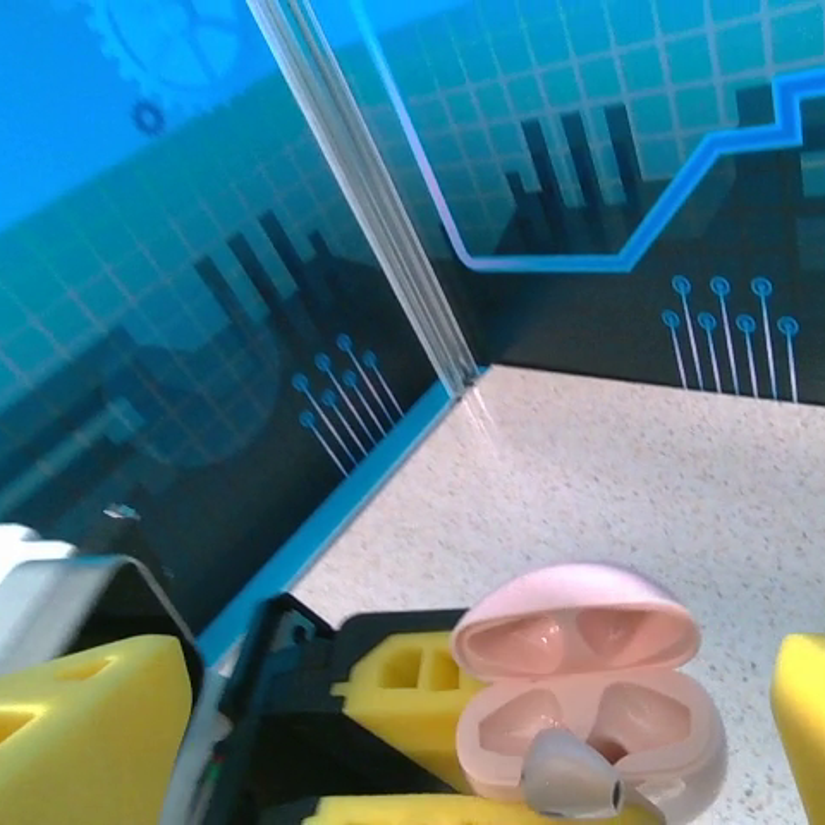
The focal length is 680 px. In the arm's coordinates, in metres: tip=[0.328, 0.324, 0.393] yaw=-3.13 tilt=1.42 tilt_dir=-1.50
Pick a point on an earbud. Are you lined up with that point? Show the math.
Earbud: pixel (571, 777)
Going straight down, the gripper lands at: (546, 773)
Offset right in the picture ≈ 0.004 m
Offset up in the picture ≈ -0.001 m
Picture right, in the arm's axes = (cos(yaw), sin(yaw)) = (cos(-3.13), sin(-3.13)) = (-1.000, -0.012)
Picture up, in the arm's axes = (-sin(yaw), cos(yaw)) = (0.012, -1.000)
Move = offset right × picture right + offset up × picture up = 0.004 × (-1.000, -0.012) + (-0.001) × (0.012, -1.000) = (-0.004, 0.001) m
Target = tip + move = (0.328, 0.324) + (-0.004, 0.001) = (0.324, 0.325) m
Length of the move = √((-0.004)² + 0.001²) = 0.004 m
Lined up (within 0.02 m)? 0.004 < 0.02, so yes
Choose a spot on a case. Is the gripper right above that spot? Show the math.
Case: pixel (604, 688)
Going straight down, the gripper lands at: (546, 773)
Offset right in the picture ≈ 0.010 m
Offset up in the picture ≈ 0.018 m
Picture right, in the arm's axes = (cos(yaw), sin(yaw)) = (cos(-3.13), sin(-3.13)) = (-1.000, -0.012)
Picture up, in the arm's axes = (-sin(yaw), cos(yaw)) = (0.012, -1.000)
Move = offset right × picture right + offset up × picture up = 0.010 × (-1.000, -0.012) + 0.018 × (0.012, -1.000) = (-0.010, -0.018) m
Target = tip + move = (0.328, 0.324) + (-0.010, -0.018) = (0.318, 0.306) m
Length of the move = √((-0.010)² + (-0.018)²) = 0.021 m
Lined up (within 0.02 m)? 0.021 ≥ 0.02, so no
